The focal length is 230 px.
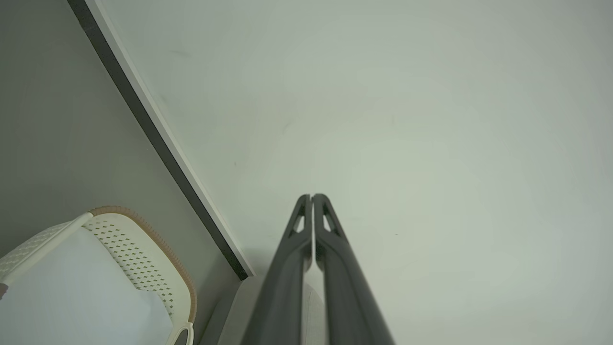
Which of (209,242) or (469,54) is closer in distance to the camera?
(469,54)

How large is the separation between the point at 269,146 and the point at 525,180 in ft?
2.177

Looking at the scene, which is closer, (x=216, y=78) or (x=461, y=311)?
(x=216, y=78)

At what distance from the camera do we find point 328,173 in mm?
630

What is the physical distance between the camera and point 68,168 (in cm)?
42.2

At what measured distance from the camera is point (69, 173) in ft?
1.385

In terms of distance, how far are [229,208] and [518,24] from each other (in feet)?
2.660

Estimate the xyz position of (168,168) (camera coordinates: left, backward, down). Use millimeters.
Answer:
(393, -661, -42)

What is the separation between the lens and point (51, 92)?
0.409 metres

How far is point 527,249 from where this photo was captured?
0.691m

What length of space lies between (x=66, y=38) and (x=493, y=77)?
0.883 m

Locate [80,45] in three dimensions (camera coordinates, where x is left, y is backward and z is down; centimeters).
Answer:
(48.4, -47.0, -29.6)

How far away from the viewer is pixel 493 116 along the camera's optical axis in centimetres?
50.7

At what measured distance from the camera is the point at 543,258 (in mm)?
696

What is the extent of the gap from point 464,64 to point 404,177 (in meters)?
0.279

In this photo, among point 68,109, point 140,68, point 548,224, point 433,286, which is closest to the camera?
point 68,109

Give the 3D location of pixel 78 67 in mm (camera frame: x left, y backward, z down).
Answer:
(478, -462, -244)

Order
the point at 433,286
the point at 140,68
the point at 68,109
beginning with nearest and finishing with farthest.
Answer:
1. the point at 68,109
2. the point at 140,68
3. the point at 433,286

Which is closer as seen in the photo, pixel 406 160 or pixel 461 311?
pixel 406 160

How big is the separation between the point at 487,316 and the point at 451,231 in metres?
0.516

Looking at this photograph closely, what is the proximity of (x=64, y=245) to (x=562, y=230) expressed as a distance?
1.153 m

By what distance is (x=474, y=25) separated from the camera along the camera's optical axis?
1.390 ft

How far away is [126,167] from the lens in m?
0.541
